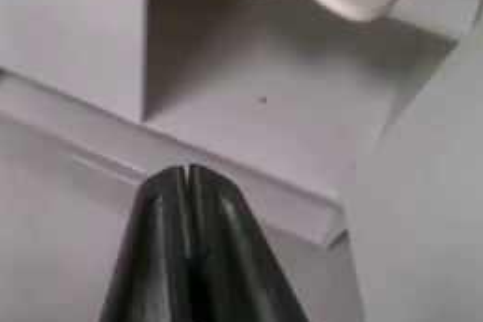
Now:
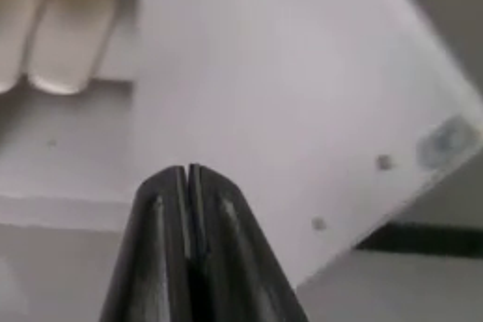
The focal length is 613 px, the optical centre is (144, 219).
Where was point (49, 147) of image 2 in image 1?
[260, 99]
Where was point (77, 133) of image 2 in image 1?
[298, 93]
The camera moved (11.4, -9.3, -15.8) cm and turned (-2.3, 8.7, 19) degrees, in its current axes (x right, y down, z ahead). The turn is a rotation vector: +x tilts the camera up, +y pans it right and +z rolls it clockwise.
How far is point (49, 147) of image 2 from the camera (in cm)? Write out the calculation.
Match in image 1: (260, 99)
Lens distortion: small
Without the rotation = (260, 99) rotated by (2.3, -8.7, -19) degrees = (119, 59)
Shift in y = 59 - 147 = -88 px
Pixels from centre = 59 - 219 = -160 px
Depth = (focal length * move down - pixels from centre * move ahead) / shift = (613 * (-9.3) - (-160) * (-15.8)) / (-88) = (-5700.9 - 2528) / (-88) = -8228.9 / (-88) = 93.5 cm
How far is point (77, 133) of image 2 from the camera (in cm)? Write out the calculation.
Match in image 1: (298, 93)
Lens distortion: small
Without the rotation = (298, 93) rotated by (2.3, -8.7, -19) degrees = (152, 43)
Shift in y = 43 - 133 = -90 px
Pixels from centre = 43 - 219 = -176 px
Depth = (focal length * move down - pixels from centre * move ahead) / shift = (613 * (-9.3) - (-176) * (-15.8)) / (-90) = (-5700.9 - 2780.8) / (-90) = -8481.7 / (-90) = 94.2 cm
